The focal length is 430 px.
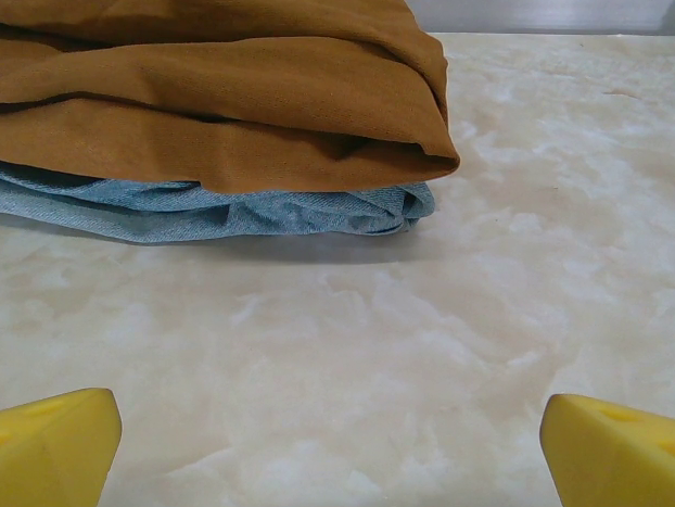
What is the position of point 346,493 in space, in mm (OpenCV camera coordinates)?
(3, 79, 139)

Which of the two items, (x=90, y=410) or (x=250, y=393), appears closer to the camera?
(x=90, y=410)

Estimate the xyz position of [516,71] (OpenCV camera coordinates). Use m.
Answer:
(0.148, -0.151, 0.356)

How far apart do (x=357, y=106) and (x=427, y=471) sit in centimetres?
12.8

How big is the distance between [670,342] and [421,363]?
0.110 m

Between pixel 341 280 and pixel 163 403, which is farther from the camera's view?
pixel 341 280

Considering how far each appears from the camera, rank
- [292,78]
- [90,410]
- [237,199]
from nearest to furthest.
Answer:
[90,410] < [292,78] < [237,199]

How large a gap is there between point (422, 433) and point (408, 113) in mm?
116

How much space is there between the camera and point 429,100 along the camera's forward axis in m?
0.164

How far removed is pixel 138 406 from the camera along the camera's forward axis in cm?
15.4

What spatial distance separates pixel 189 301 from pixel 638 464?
16.5 centimetres

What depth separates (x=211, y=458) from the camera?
0.472 ft

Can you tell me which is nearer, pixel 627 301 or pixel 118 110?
pixel 118 110

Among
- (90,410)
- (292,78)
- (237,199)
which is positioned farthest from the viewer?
(237,199)

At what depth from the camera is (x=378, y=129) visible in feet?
0.490

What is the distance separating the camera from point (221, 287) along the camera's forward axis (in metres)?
0.193

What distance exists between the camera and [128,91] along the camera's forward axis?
0.156m

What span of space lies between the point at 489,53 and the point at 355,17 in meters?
0.251

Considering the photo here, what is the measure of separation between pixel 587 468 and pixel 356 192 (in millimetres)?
130

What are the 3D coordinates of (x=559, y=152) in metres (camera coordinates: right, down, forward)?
(0.144, -0.065, 0.278)

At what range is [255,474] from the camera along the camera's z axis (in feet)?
0.464

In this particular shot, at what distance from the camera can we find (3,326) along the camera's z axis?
0.568ft

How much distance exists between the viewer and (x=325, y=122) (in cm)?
15.1
